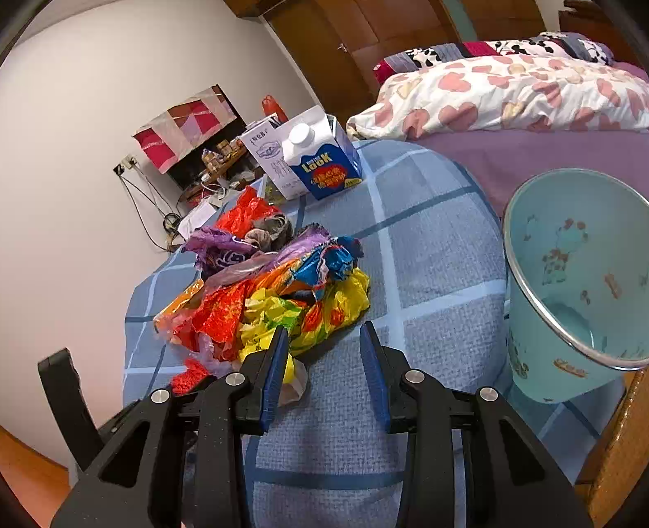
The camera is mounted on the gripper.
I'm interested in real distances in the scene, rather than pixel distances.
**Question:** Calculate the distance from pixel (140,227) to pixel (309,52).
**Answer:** 3381 millimeters

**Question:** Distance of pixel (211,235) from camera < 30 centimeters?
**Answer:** Yep

